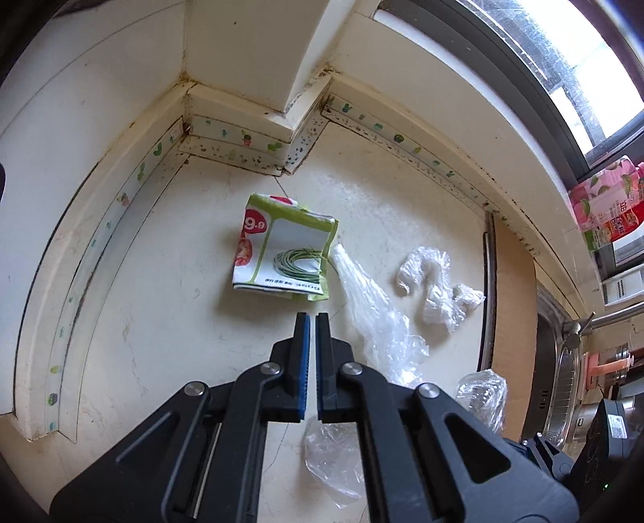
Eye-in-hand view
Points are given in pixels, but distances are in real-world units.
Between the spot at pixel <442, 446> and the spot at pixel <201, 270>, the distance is 151 millimeters.
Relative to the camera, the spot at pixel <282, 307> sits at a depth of 155 millimeters.
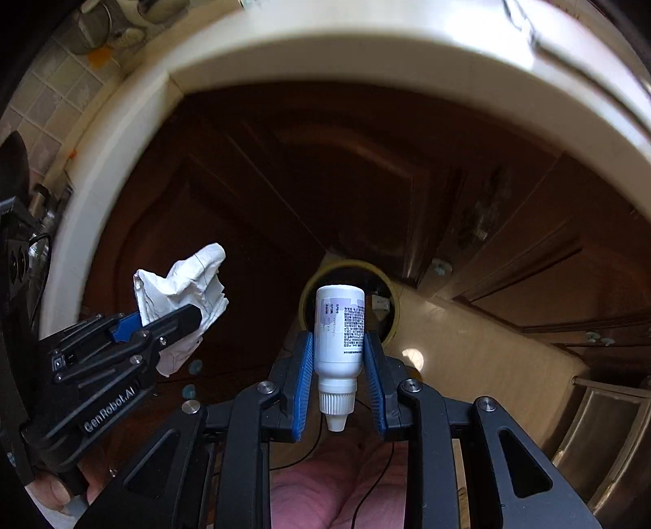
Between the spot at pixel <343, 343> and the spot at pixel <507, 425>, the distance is 88 millimeters.
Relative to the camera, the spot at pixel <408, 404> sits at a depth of 87 millimeters.
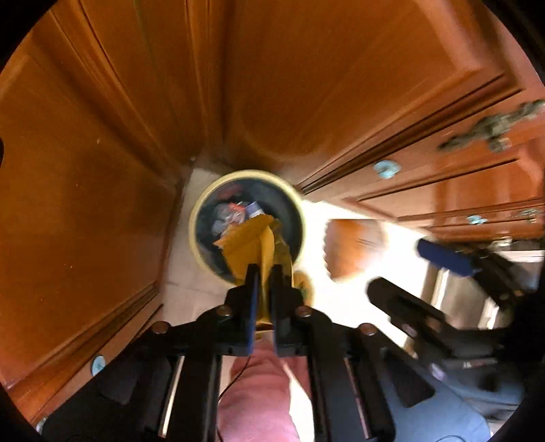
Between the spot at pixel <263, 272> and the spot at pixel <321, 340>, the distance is 60 millimeters.
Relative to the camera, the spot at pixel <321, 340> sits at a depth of 62 millimeters.
